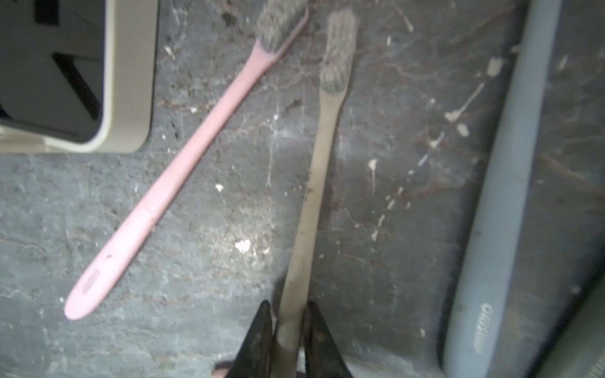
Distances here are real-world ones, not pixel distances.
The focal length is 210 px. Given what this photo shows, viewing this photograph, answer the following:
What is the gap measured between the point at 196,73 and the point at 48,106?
2.38 inches

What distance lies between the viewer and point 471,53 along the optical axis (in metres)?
0.071

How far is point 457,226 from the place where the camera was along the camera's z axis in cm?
8.0

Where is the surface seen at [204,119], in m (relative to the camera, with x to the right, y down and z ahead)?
(-0.037, -0.028, 0.091)

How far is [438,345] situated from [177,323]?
12.3 centimetres

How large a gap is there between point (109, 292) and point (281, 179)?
114 mm

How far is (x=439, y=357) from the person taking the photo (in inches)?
3.51

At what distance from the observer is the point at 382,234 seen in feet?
0.281

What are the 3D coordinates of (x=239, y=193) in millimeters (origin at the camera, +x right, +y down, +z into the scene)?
(-23, 2, 94)

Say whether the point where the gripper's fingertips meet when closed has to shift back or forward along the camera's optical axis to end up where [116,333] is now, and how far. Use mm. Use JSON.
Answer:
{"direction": "forward", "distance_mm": 25}

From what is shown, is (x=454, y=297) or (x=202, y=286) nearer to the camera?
(x=454, y=297)

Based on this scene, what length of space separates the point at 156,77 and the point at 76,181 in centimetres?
6.9

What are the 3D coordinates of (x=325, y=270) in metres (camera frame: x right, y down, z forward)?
(0.015, 0.033, 0.092)

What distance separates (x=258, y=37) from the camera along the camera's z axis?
0.251ft

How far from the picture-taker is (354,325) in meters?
0.094

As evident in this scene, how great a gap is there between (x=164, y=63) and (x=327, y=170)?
0.267ft

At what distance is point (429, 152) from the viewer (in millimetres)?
78

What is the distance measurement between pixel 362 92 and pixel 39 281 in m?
0.200

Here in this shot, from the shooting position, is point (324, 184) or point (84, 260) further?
point (84, 260)

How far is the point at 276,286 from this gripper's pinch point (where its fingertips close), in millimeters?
12

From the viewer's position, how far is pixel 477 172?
0.250 feet

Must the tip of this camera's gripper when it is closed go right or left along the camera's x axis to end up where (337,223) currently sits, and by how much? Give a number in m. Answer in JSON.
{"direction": "right", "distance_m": 0.019}

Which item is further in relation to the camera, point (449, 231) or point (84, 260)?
point (84, 260)

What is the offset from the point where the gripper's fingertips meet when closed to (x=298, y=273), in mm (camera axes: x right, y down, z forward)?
(2, -18, -7)

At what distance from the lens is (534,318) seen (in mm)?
81
